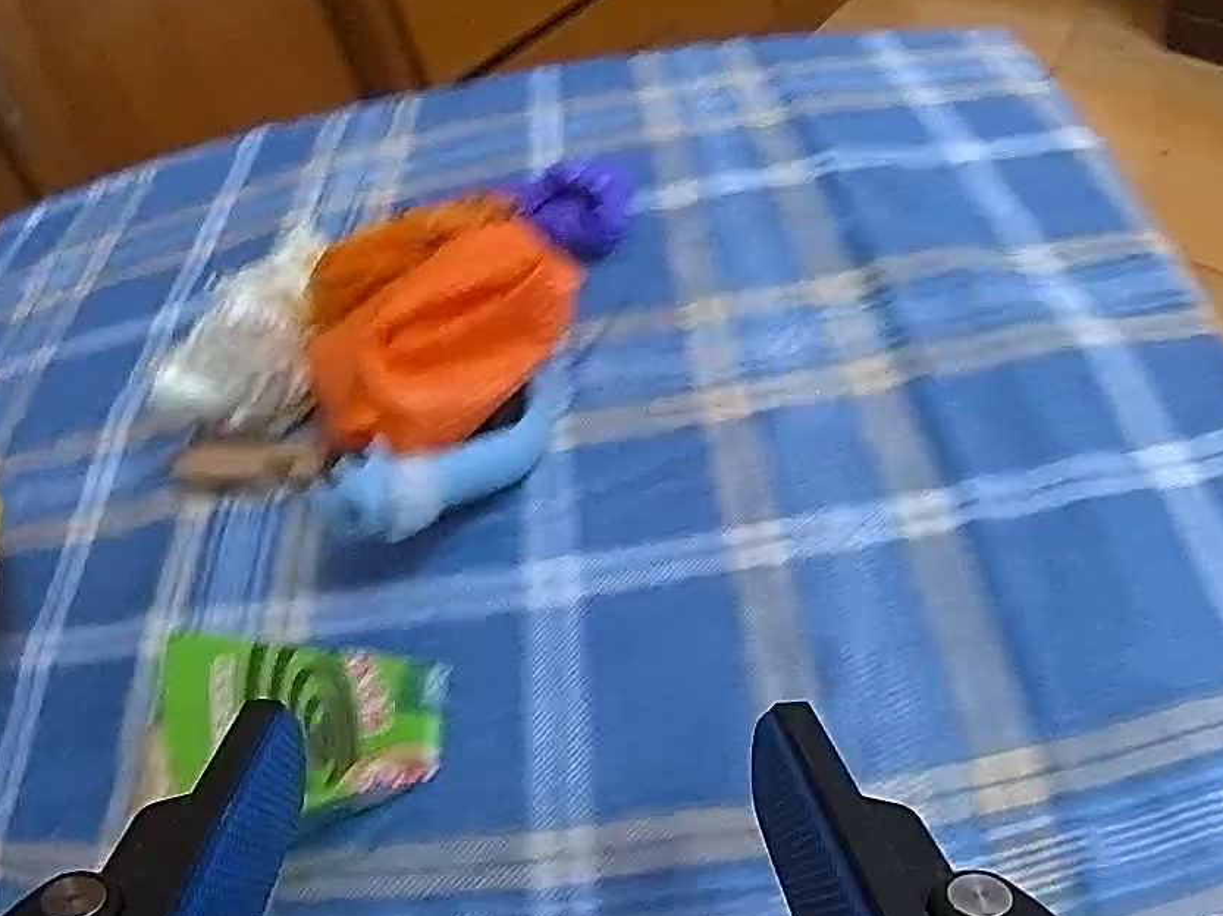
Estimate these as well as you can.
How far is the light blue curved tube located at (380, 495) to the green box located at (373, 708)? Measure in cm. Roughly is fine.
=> I get 5 cm.
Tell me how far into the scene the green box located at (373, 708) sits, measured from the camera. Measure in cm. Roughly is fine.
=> 19 cm, roughly.
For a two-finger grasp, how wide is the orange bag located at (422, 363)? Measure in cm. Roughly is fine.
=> I'd put it at 4 cm.
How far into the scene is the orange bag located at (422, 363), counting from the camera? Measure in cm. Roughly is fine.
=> Roughly 20 cm.
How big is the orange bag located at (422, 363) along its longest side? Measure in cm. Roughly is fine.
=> 7 cm or so.
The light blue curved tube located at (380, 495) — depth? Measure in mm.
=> About 192 mm.
